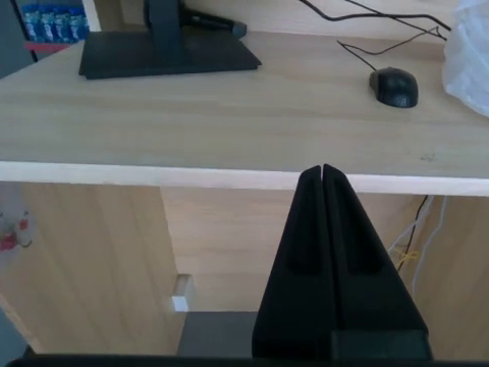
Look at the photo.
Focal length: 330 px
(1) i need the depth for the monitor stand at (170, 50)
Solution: 472 mm, roughly.
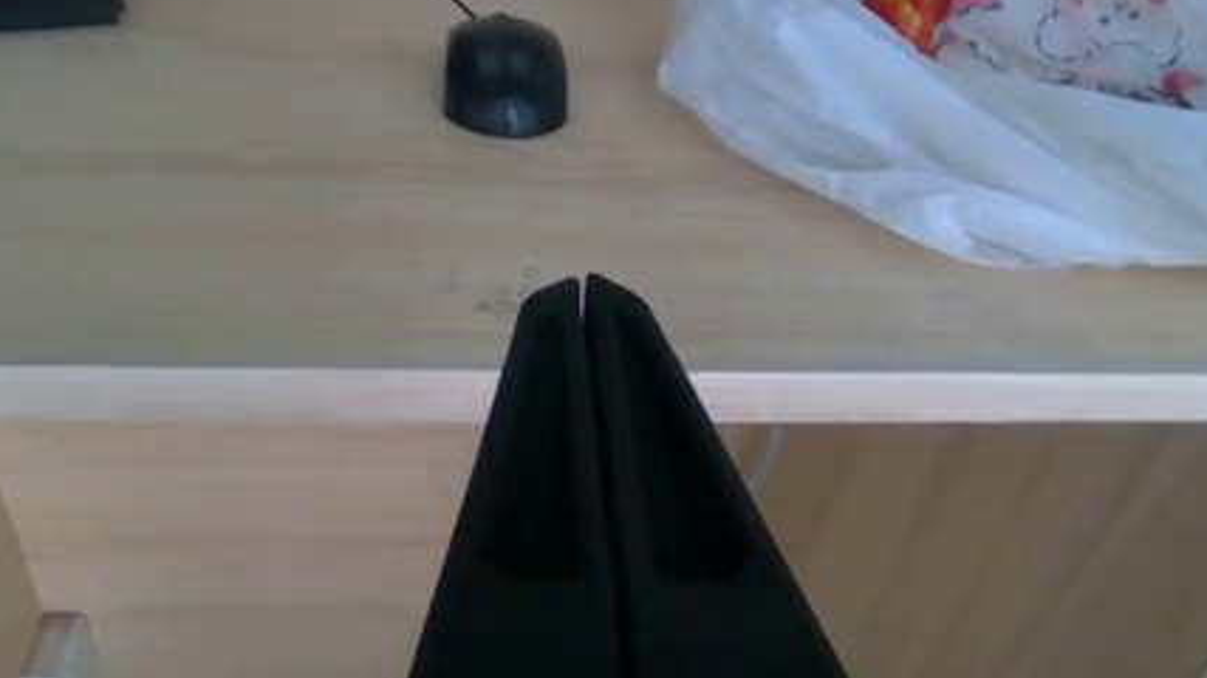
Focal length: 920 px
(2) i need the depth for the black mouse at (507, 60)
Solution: 375 mm, roughly.
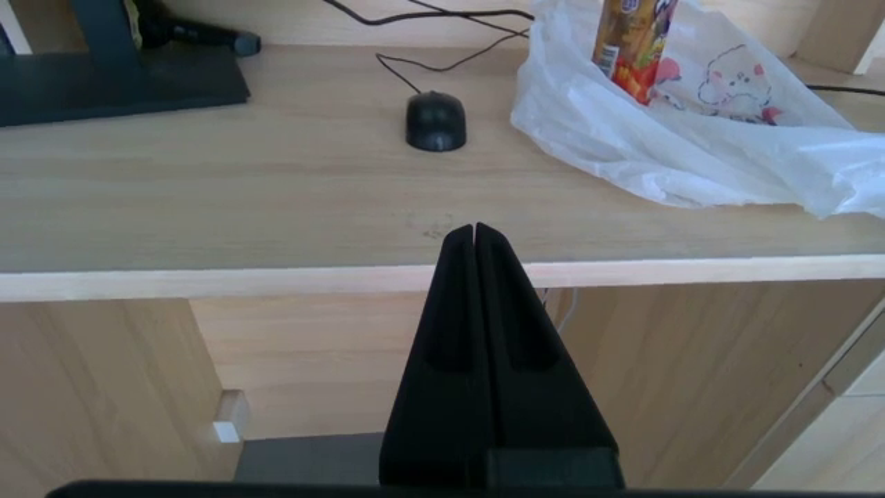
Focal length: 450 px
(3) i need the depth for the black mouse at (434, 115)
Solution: 374 mm, roughly.
